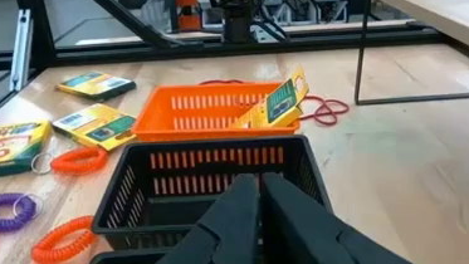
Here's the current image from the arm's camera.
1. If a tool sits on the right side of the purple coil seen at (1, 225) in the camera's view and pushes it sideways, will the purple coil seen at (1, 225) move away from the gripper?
Yes.
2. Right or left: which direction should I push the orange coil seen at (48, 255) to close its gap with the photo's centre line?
Right.
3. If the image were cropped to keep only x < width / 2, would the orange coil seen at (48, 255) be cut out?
No.
